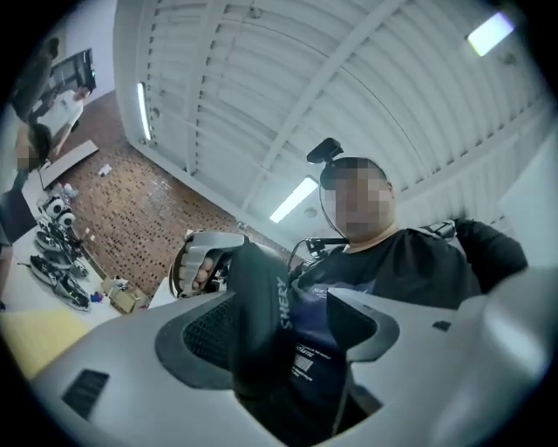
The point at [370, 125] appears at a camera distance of 1.08 m.
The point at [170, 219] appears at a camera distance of 2.04 m.
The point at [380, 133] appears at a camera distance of 1.09 m.
